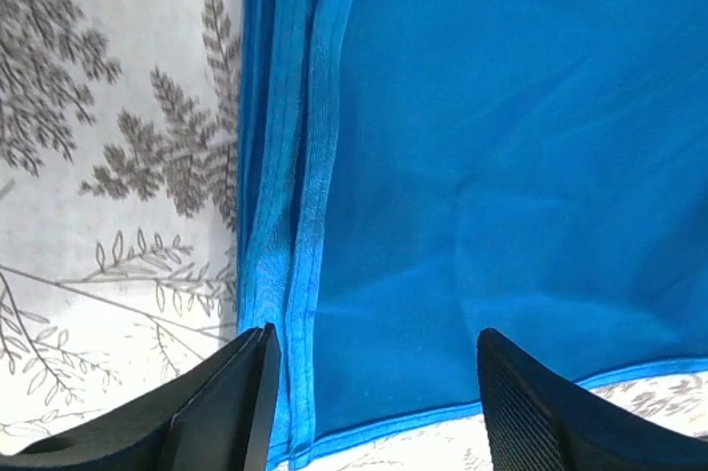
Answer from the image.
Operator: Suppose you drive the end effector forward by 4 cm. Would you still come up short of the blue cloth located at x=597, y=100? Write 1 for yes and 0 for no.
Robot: 1
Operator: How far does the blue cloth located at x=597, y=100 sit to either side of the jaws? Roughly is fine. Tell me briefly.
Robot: Should be 7 cm to the right.
